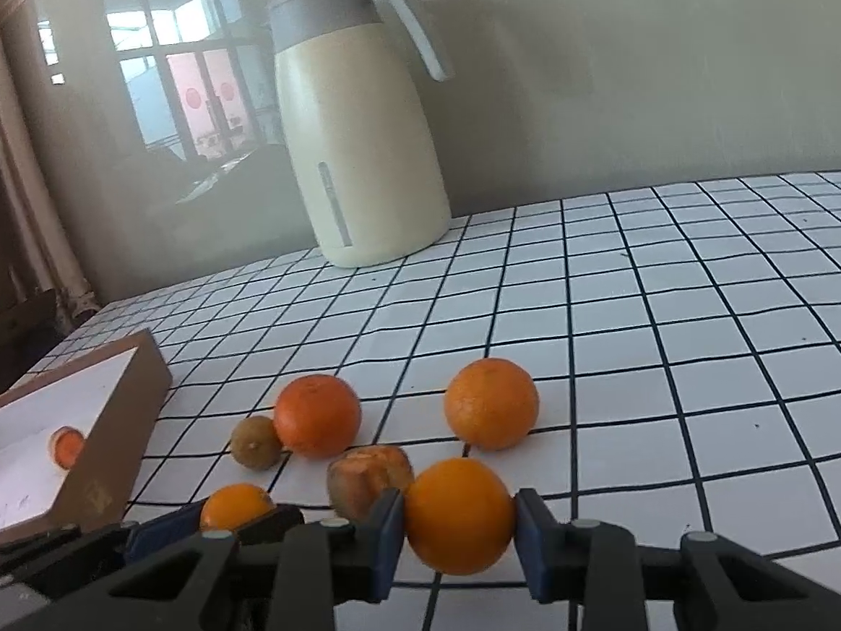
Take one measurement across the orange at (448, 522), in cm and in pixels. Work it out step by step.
True size ≈ 2.7 cm
Opposite edges: (411, 544), (506, 490)
Apparent size = √((506 − 411)² + (544 − 490)²) = 109 px
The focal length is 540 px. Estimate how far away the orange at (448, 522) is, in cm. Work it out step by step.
Distance from the camera = focal length × true size / apparent size = 540 × 2.7 / 109 = 13.4 cm
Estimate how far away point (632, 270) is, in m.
0.35
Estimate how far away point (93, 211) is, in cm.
65.1
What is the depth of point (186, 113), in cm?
55.7
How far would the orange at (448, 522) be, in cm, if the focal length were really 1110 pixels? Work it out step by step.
Distance from the camera = focal length × true size / apparent size = 1110 × 2.7 / 109 = 27.5 cm
